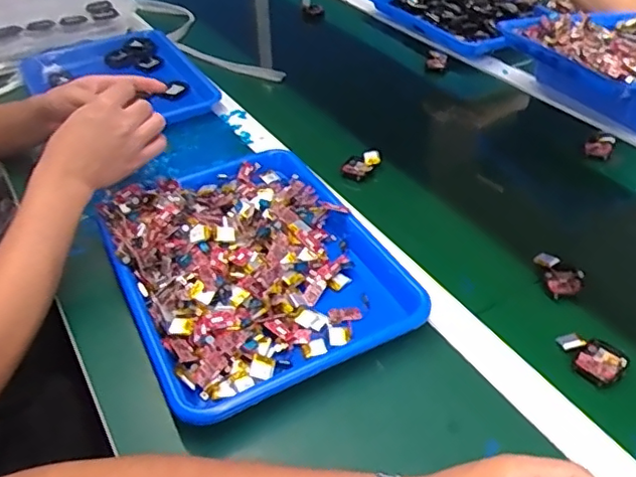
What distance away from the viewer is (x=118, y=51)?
0.995 m

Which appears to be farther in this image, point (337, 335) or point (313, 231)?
point (313, 231)

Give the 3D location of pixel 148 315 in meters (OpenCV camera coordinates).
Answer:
(-0.155, 0.070, 0.539)

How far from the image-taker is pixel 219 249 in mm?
587

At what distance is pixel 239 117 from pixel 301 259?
33.6 cm

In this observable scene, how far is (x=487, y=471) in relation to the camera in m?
0.379

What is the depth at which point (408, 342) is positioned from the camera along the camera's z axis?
0.544 metres

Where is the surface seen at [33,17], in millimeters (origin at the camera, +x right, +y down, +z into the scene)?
(-541, -421, 1122)

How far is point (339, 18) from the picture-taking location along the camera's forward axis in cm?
117.2

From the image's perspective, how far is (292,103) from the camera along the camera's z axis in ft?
3.798

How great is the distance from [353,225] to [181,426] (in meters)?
0.275

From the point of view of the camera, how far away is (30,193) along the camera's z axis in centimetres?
54.8

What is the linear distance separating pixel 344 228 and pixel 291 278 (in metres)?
0.093

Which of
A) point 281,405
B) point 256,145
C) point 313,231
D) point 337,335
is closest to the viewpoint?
point 281,405

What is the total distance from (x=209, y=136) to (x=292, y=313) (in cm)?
37.5

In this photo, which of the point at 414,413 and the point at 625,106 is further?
the point at 625,106

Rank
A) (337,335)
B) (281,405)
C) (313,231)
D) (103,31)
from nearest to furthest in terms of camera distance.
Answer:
(281,405), (337,335), (313,231), (103,31)

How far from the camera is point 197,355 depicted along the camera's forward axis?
50.7cm

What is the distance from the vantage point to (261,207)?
64.6cm

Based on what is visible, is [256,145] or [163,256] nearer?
[163,256]

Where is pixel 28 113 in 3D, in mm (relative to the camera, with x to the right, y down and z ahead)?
(-363, -157, 740)

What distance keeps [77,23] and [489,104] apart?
787 mm

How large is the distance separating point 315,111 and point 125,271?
0.648 m
